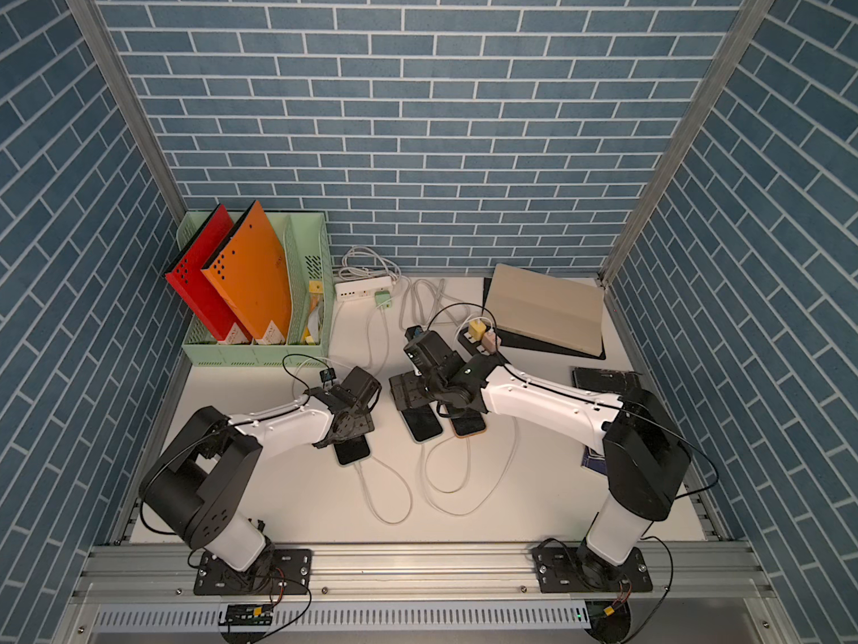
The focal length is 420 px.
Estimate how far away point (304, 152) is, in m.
0.972
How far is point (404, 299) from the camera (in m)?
1.184
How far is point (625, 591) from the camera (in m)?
0.730
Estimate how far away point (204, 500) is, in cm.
44.4
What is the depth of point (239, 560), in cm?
60.5
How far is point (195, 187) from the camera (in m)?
1.042
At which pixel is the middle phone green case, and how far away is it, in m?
(421, 427), 0.904 m
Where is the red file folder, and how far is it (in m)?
(186, 276), 0.844 m
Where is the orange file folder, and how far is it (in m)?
(248, 270), 0.847 m
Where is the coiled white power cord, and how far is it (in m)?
(436, 303), 1.143 m
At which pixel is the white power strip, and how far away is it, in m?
(364, 292), 1.157 m
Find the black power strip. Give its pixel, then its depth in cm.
(475, 346), 104.4 cm
